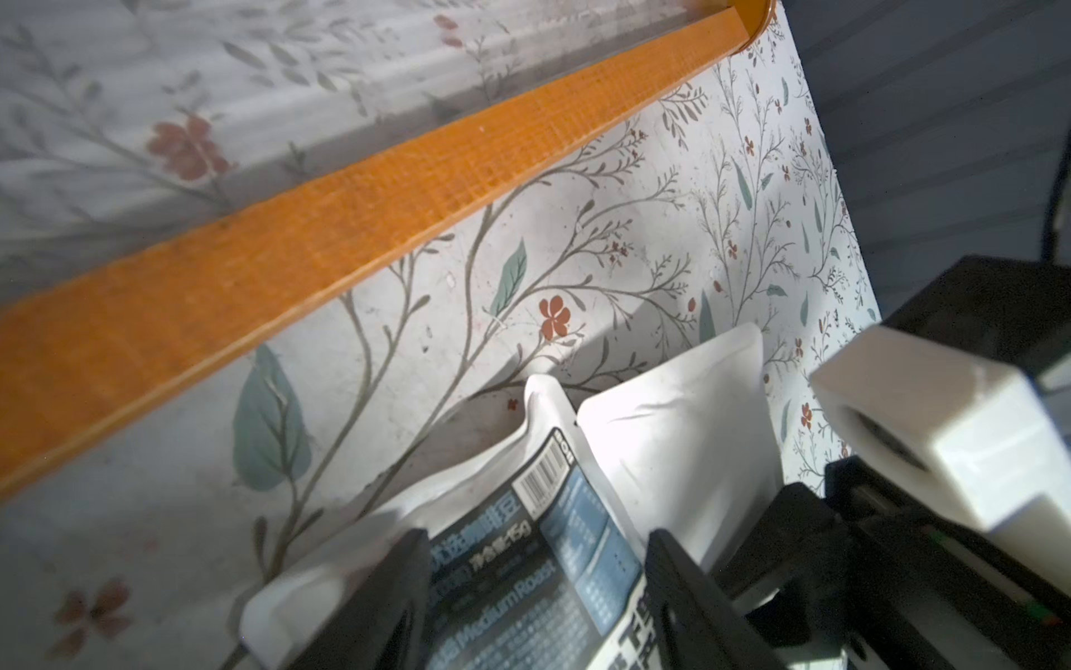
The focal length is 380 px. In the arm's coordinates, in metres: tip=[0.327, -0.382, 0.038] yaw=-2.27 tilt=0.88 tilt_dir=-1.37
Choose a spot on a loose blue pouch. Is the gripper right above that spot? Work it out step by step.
Loose blue pouch: at (522, 585)
Going straight down, the gripper lands at: (501, 531)
Error right in the picture ~ 0.006 m
Error up in the picture ~ -0.015 m
Picture right, in the arm's axes = (cos(yaw), sin(yaw)) = (cos(-2.27), sin(-2.27)) = (-0.644, -0.765)
Picture up, in the arm's axes = (-sin(yaw), cos(yaw)) = (0.765, -0.644)
Move = error right * picture right + error up * picture up = 0.006 * (-0.644, -0.765) + (-0.015) * (0.765, -0.644) = (-0.015, 0.005) m
Goal = tip + move = (0.327, -0.382) + (-0.015, 0.005) = (0.312, -0.377) m
Distance to move = sqrt((-0.015)**2 + 0.005**2) = 0.016 m
Lined up (within 0.02 m)? 0.016 < 0.02, so yes
